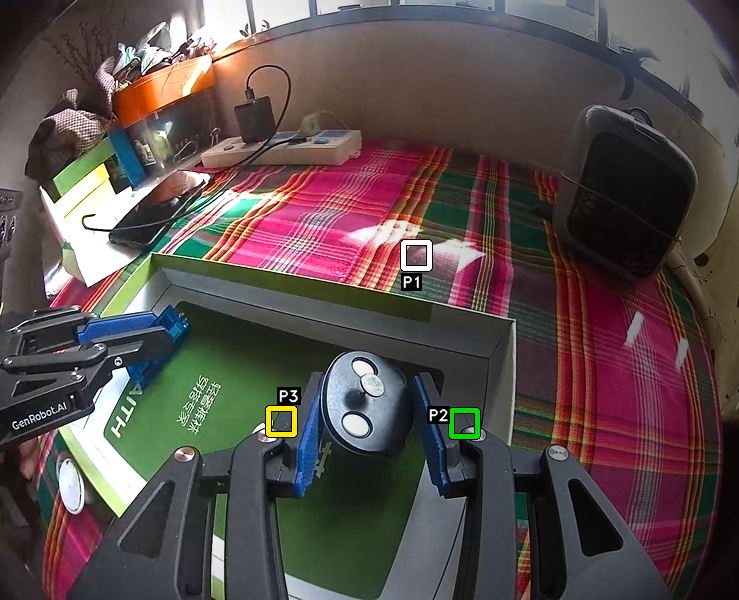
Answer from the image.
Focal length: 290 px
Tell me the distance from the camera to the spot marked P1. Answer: 19.5 centimeters.
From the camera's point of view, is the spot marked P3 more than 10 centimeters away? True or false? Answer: False.
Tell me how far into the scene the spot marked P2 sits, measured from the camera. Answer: 8.4 centimeters.
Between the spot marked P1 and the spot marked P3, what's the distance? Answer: 14.7 centimeters.
